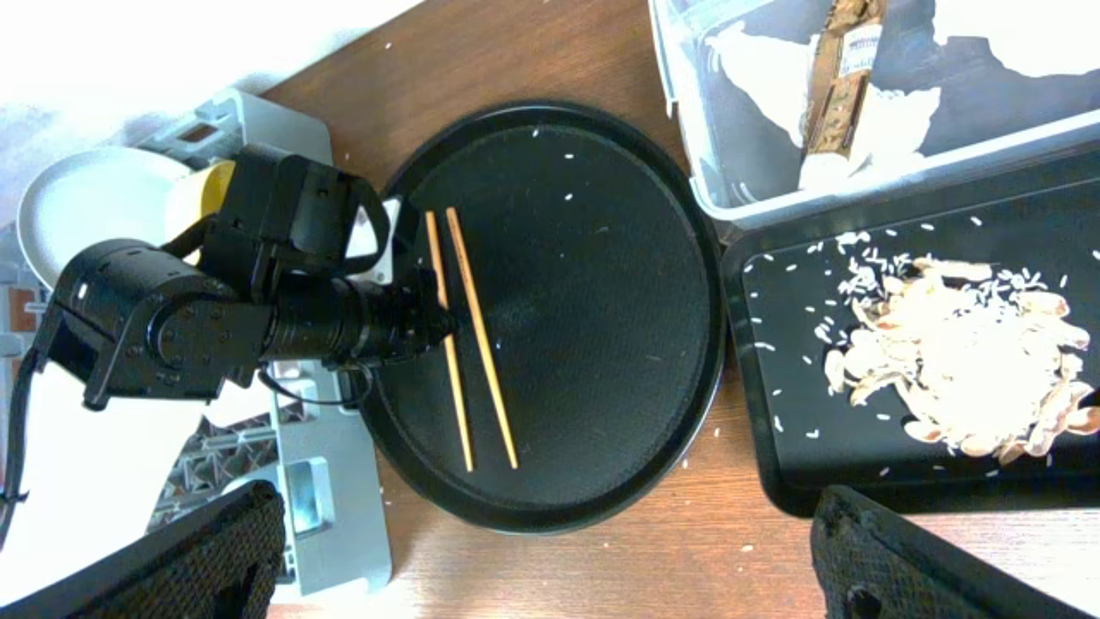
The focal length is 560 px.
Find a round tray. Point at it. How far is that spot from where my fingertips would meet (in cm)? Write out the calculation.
Where the fingertips would meet: pixel (544, 513), depth ≈ 9.5 cm
Round tray: pixel (586, 229), depth ≈ 46.0 cm
Ahead = object depth - fingertip depth = 46.0 - 9.5 = 36.5 cm
Right of the fingertips ≈ 3.5 cm
Down from the fingertips ≈ -10.0 cm
Total distance = √(ahead² + right² + down²) = √(36.5² + 3.5² + (-10.0)²) = 38.0 cm
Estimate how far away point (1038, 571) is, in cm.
32.4
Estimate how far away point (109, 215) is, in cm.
54.3
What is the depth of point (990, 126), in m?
0.344
